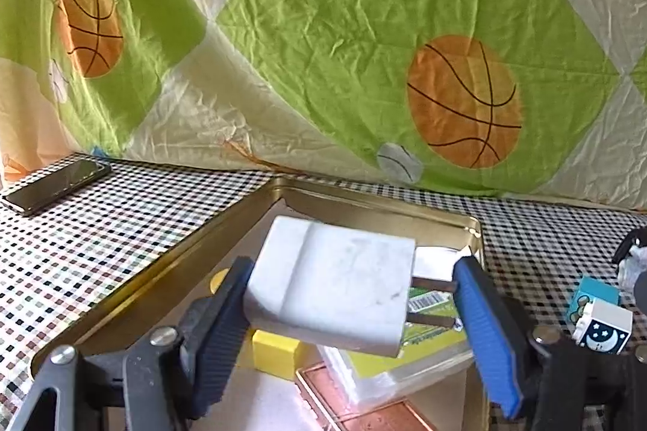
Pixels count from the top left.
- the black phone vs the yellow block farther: the black phone
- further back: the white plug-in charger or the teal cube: the teal cube
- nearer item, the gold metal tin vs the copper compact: the copper compact
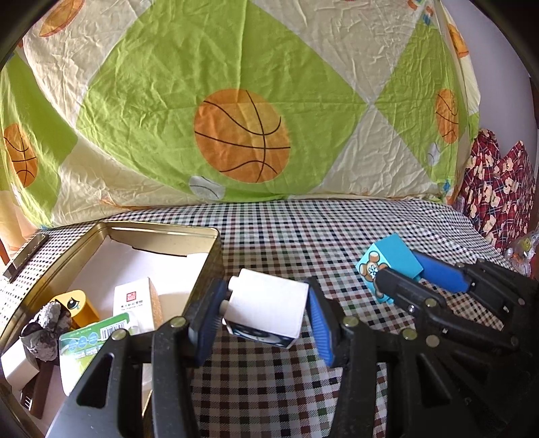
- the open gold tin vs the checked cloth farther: the checked cloth
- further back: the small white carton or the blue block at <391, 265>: the small white carton
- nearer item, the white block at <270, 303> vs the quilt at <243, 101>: the white block
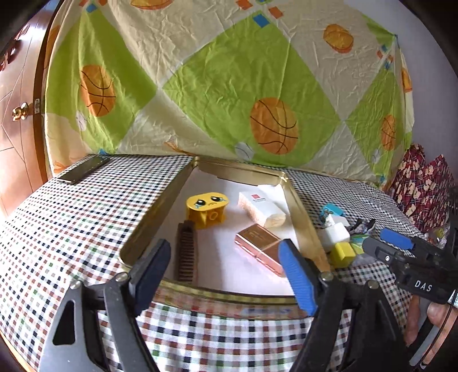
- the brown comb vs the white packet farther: the white packet
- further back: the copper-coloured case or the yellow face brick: the yellow face brick
